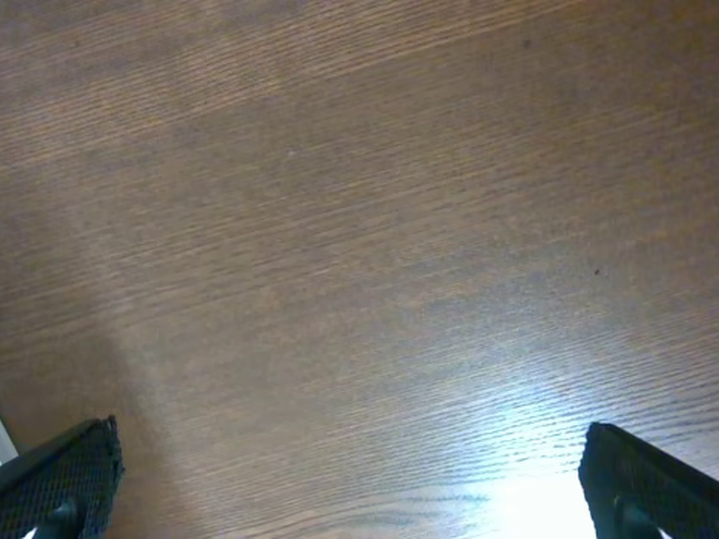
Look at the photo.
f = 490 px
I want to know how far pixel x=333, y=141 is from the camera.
Its depth is about 27.9 cm.
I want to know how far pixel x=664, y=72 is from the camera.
Its depth is about 27.9 cm.
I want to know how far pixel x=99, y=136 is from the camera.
Its depth is about 27.5 cm.
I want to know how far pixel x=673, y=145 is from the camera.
Its depth is about 28.3 cm.
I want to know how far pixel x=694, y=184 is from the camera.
Its depth is about 28.6 cm.
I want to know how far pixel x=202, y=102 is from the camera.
Its depth is about 27.5 cm.
